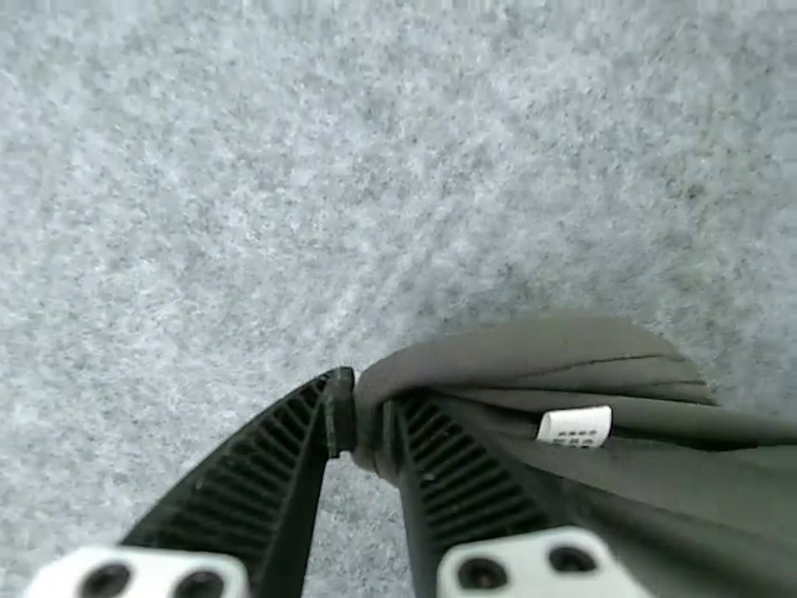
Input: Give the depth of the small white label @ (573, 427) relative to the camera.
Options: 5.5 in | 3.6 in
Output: 5.5 in
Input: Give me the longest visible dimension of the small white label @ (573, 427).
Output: 0.7 in
